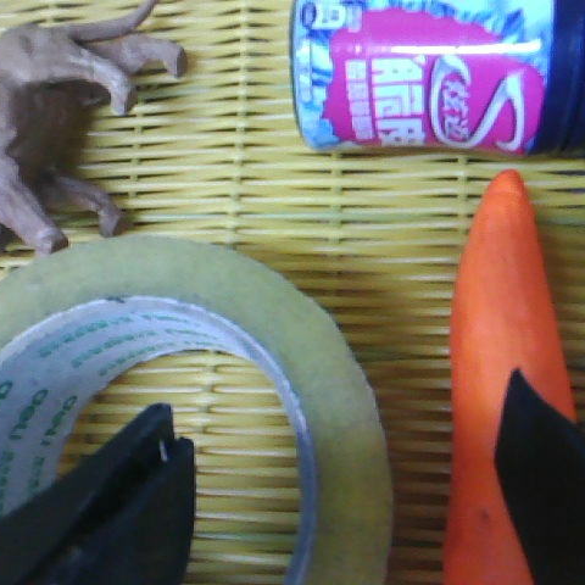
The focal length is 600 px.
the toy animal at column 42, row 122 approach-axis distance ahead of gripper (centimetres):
8
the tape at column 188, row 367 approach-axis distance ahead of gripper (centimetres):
6
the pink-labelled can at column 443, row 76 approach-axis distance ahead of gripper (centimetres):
5
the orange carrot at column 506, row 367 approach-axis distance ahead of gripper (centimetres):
3
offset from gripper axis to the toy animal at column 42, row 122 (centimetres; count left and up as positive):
9, 5
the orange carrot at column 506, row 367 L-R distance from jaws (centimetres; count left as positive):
-4
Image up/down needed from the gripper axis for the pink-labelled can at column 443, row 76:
up
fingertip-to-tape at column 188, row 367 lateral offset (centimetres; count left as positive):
5
